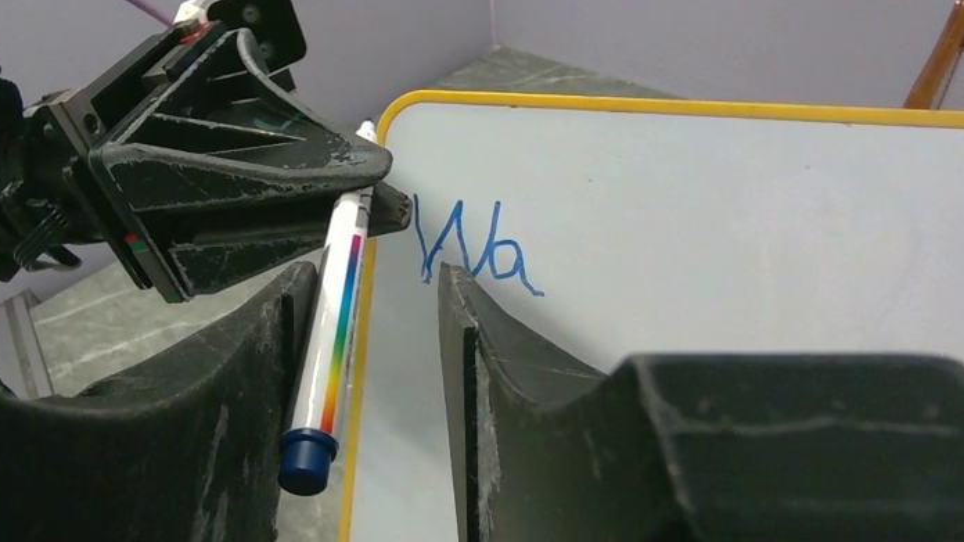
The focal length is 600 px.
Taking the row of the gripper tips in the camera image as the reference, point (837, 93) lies above it.
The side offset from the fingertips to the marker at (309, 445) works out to 0.9 centimeters left.
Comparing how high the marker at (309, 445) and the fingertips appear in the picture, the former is lower.
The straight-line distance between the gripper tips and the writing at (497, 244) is 13.7 centimeters.
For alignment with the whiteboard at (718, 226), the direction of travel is right.
